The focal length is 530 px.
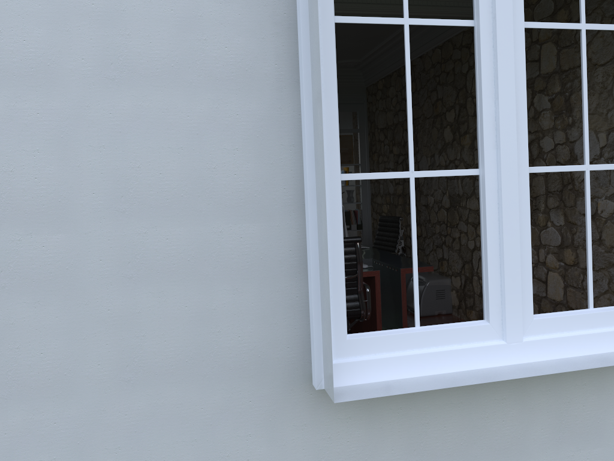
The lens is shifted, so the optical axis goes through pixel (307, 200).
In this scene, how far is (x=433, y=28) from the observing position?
543 cm

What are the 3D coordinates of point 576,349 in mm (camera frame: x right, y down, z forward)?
(1031, 569, 2031)

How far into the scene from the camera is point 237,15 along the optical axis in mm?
1864

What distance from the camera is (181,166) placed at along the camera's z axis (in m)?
1.83

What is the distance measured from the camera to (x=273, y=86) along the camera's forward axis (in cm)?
190

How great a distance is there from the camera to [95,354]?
1.78 meters

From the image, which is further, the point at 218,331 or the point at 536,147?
the point at 536,147

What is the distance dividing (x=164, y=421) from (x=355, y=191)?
679 centimetres

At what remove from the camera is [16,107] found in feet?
5.63

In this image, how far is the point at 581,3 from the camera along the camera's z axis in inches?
80.9

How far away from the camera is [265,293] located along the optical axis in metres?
1.90

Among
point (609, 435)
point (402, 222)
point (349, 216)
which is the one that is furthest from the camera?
point (349, 216)

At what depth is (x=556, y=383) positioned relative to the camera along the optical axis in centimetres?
217

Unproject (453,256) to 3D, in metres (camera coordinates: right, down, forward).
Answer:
(1.49, 0.57, 5.38)

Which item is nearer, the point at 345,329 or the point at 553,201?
the point at 345,329

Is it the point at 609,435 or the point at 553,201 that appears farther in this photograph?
the point at 553,201

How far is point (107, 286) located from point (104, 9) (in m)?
0.92

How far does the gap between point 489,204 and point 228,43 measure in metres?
1.11

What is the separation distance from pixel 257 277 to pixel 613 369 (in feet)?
5.13

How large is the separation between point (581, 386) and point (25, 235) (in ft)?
7.24

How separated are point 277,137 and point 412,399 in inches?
44.0

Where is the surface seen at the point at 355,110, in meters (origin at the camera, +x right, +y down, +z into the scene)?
(0.70, -1.31, 7.69)

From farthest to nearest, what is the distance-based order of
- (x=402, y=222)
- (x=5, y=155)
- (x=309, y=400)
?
(x=402, y=222) → (x=309, y=400) → (x=5, y=155)
